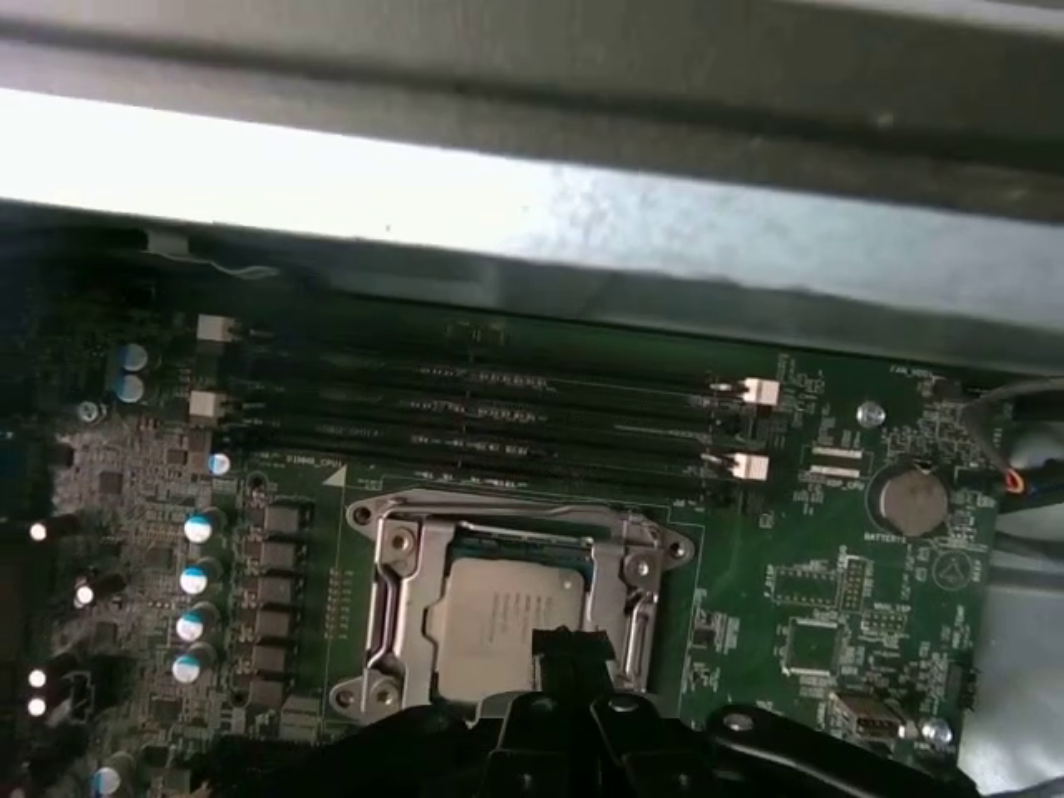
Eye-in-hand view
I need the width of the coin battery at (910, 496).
~2.1 cm
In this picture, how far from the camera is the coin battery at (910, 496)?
~19.3 cm
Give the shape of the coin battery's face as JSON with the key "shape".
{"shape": "circle"}
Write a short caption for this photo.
Robot gripper over a computer motherboard
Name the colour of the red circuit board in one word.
Green
